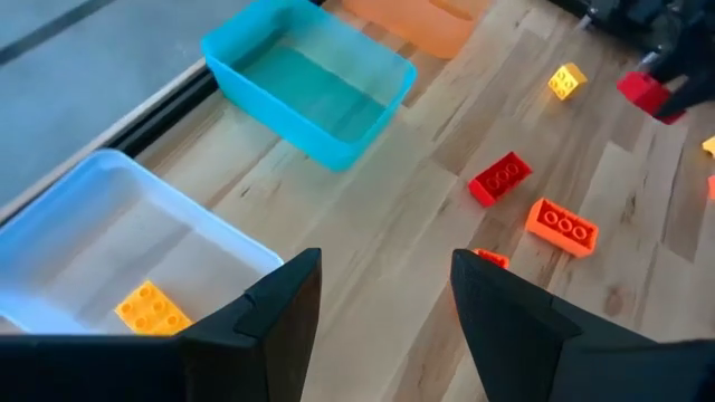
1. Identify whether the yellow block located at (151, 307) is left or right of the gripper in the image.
left
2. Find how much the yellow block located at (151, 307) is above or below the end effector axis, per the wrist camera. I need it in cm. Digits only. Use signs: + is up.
-11.6
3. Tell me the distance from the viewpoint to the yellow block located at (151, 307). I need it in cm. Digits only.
28.0
